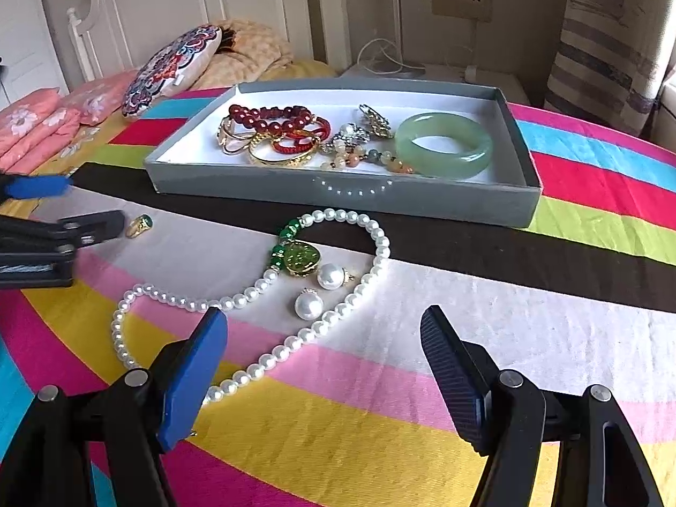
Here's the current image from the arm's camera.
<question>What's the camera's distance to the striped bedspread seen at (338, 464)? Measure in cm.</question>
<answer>10.8</answer>
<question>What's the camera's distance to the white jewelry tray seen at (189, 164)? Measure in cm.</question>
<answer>22.6</answer>
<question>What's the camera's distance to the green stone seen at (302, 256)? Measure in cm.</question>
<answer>18.4</answer>
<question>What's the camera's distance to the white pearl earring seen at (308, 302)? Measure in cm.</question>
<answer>15.7</answer>
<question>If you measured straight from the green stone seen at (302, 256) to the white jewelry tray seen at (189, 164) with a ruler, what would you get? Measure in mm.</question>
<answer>115</answer>
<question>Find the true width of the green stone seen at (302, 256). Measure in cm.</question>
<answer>2.0</answer>
